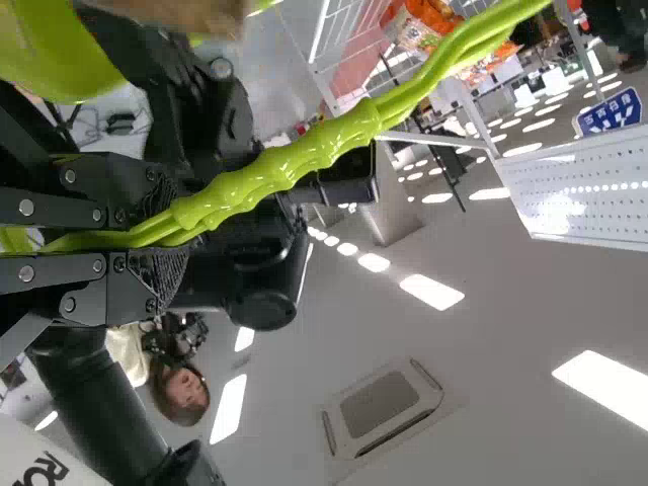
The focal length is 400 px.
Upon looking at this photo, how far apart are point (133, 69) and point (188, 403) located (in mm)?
1896

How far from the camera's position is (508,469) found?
1.844m

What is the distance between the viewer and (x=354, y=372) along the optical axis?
3.411 m

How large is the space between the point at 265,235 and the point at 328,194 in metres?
0.089

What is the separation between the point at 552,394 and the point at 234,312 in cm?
227.7

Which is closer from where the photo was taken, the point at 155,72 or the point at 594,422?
the point at 155,72

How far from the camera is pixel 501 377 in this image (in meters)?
2.431

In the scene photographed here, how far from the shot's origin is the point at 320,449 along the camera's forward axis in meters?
2.700

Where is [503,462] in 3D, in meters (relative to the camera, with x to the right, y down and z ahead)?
(0.869, 1.076, 1.897)

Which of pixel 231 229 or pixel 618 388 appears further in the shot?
pixel 618 388

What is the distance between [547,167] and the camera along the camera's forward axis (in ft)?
2.284

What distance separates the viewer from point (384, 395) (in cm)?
284.3

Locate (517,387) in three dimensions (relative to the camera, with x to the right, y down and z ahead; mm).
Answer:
(1127, 860, 2286)

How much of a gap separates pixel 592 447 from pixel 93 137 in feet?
11.270

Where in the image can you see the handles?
(305, 161)

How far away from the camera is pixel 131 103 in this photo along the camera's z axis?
2.668 meters

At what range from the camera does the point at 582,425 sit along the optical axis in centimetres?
185.5

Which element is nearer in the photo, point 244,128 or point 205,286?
point 244,128
